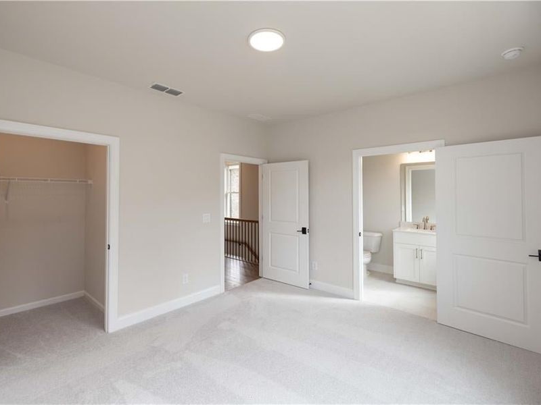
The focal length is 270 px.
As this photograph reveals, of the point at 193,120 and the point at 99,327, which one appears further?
the point at 193,120

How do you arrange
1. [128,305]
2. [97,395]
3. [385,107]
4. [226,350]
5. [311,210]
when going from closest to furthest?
1. [97,395]
2. [226,350]
3. [128,305]
4. [385,107]
5. [311,210]

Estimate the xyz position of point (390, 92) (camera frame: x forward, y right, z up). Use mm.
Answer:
(3382, 1436, 1324)

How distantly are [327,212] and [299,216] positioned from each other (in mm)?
442

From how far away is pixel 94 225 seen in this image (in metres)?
3.60

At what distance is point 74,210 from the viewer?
3794 mm

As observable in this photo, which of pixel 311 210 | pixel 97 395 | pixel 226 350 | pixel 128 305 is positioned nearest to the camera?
pixel 97 395

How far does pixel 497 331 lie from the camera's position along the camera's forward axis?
112 inches

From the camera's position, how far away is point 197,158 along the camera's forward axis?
3742 millimetres

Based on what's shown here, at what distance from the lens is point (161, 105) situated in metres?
3.34

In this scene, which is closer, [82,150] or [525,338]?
[525,338]

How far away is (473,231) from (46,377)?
4136mm

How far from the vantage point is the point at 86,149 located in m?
3.83

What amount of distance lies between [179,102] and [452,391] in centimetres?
396

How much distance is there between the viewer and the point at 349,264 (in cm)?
397

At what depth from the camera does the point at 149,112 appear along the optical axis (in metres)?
3.22

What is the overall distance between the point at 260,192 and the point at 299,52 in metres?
2.75

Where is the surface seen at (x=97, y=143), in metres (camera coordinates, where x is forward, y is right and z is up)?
(2.79, -1.83, 0.62)

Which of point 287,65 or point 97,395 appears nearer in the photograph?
point 97,395

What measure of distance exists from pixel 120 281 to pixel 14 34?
93.3 inches

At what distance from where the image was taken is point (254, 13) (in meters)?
1.87

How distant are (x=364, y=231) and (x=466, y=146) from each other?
2698 mm

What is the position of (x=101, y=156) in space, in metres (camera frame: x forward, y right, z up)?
(3.38, -2.15, 0.59)
